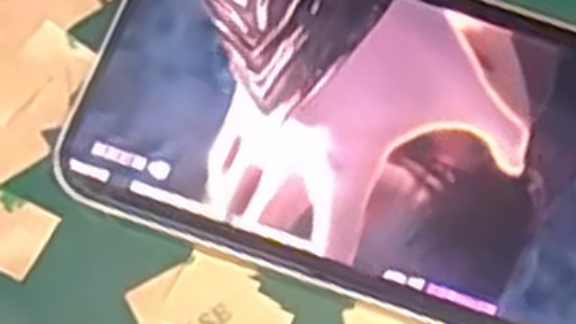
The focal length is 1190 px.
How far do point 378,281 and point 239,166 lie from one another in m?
0.037

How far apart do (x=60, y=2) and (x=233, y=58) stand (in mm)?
42

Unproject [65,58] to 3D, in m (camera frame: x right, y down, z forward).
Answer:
(-0.047, -0.022, 0.260)

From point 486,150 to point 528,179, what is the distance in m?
0.010

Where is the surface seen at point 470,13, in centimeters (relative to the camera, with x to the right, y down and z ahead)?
(3.9, -3.2, 25.1)

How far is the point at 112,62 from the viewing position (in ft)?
0.822

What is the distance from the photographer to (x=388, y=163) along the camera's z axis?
24.1 centimetres

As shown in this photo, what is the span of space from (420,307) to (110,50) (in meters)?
0.084

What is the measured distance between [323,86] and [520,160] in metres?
0.043

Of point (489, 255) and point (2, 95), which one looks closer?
point (489, 255)

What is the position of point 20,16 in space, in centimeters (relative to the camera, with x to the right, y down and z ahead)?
(-5.7, -3.1, 26.3)

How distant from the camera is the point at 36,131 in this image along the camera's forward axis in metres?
0.255

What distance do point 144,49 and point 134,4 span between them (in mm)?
11

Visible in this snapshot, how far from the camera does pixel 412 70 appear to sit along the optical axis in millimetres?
247

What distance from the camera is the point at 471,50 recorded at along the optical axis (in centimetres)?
24.8

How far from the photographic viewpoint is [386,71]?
0.812ft

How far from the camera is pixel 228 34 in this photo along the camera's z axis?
25.2 cm

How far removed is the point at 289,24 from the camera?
0.826 feet

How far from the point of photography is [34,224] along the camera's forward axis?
0.813 feet

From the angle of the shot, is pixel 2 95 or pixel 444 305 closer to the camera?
pixel 444 305
